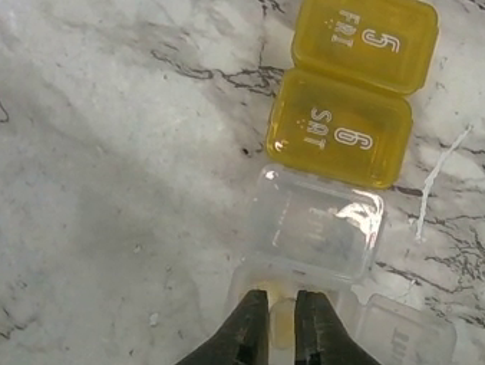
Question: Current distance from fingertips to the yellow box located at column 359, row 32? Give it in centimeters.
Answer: 8.1cm

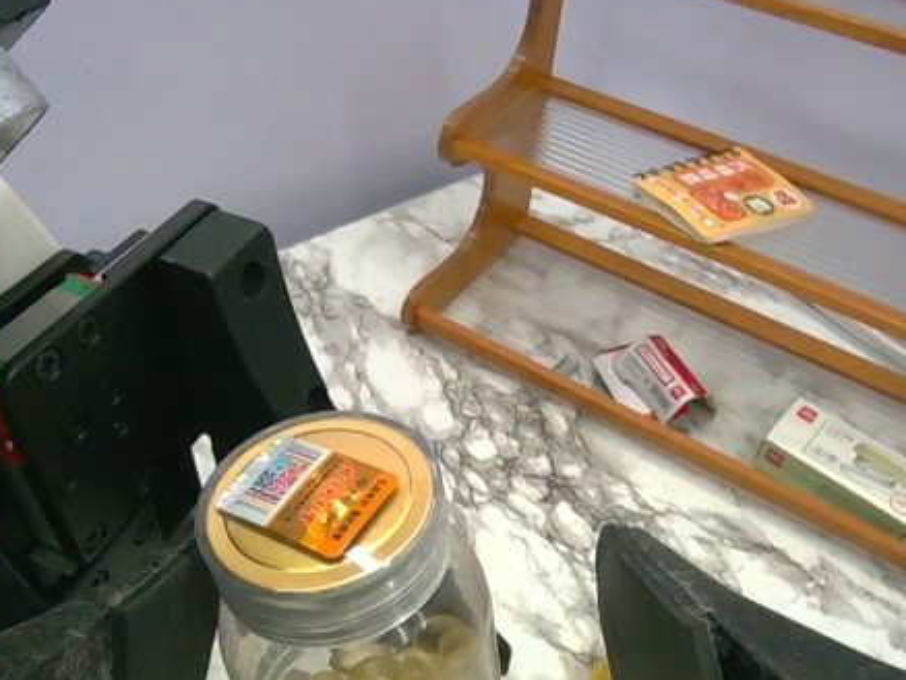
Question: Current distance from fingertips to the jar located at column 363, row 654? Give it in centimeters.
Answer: 2.6cm

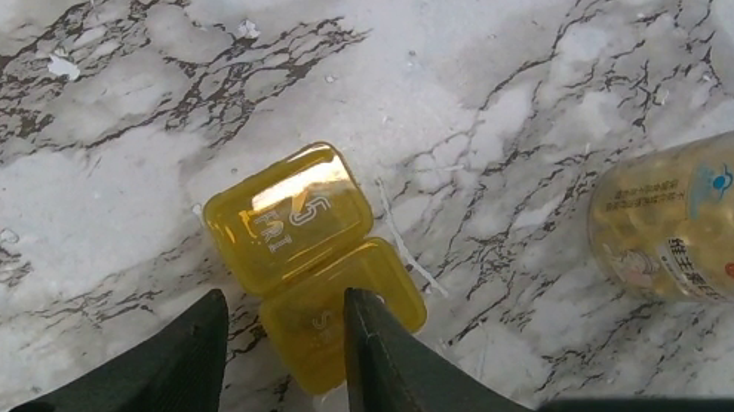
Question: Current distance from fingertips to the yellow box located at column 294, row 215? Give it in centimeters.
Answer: 2.2cm

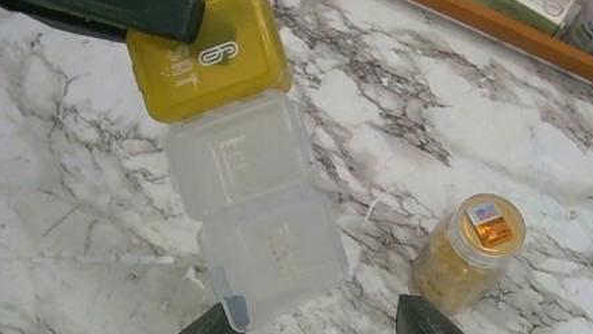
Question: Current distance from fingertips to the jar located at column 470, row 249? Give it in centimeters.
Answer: 15.5cm

